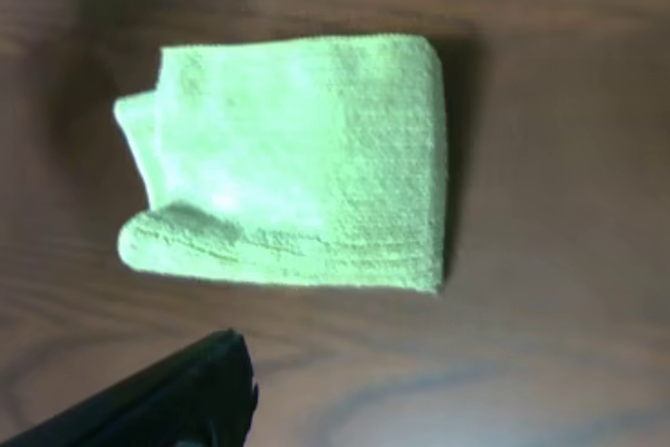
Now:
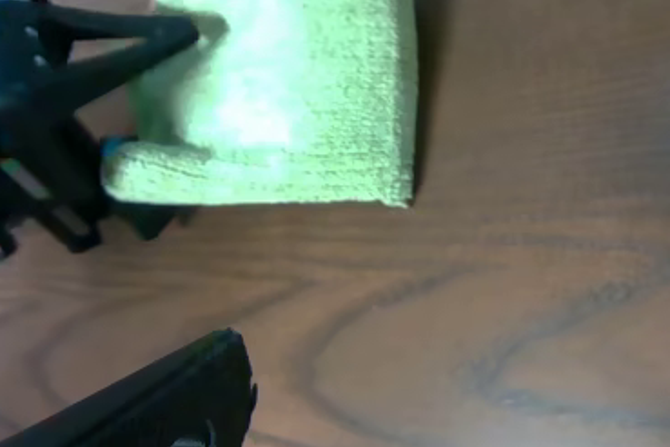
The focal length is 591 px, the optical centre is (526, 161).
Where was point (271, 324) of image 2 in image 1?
[283, 388]
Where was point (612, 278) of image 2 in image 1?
[633, 400]
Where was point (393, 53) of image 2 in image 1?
[428, 143]
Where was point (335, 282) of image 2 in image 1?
[353, 356]
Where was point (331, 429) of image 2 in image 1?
out of view
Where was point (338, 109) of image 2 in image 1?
[375, 201]
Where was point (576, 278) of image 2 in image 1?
[599, 394]
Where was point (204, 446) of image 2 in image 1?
on the gripper
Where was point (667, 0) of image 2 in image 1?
out of view
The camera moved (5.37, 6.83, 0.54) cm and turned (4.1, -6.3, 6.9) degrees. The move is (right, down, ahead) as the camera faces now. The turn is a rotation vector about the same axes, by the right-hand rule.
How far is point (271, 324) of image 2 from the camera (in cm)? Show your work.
In image 1: (283, 388)
Lens distortion: small
Without the rotation = (283, 388) rotated by (-4.1, 6.3, -6.9) degrees = (380, 453)
Parallax in y = 453 - 324 = 129 px
Pixels from centre = 453 - 161 = 292 px
Depth = (focal length * move down - pixels from centre * move ahead) / parallax = (591 * 6.83 - 292 * 0.54) / 129 = (4036.53 - 157.68) / 129 = 3878.85 / 129 = 30.1 cm
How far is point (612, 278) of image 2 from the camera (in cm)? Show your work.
In image 1: (633, 400)
Lens distortion: small
Without the rotation = (633, 400) rotated by (-4.1, 6.3, -6.9) degrees = (739, 439)
Parallax in y = 439 - 278 = 161 px
Pixels from centre = 439 - 161 = 278 px
Depth = (focal length * move down - pixels from centre * move ahead) / parallax = (591 * 6.83 - 278 * 0.54) / 161 = (4036.53 - 150.12) / 161 = 3886.41 / 161 = 24.1 cm
